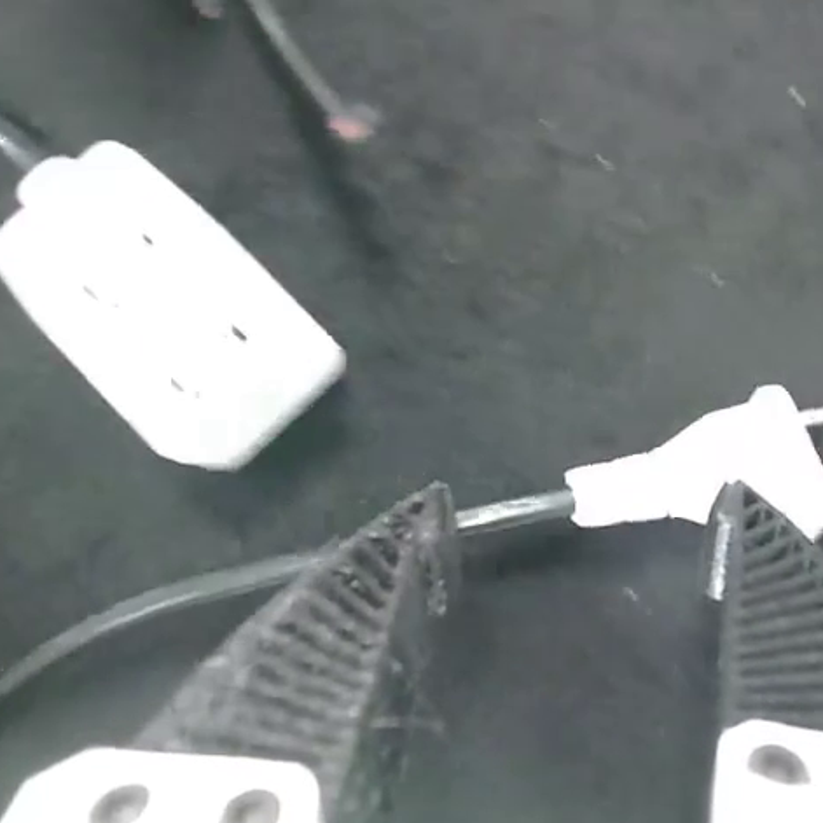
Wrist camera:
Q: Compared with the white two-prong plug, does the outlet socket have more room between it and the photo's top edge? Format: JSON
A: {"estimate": "no"}
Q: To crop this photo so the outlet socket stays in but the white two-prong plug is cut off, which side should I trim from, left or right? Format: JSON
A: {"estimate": "right"}
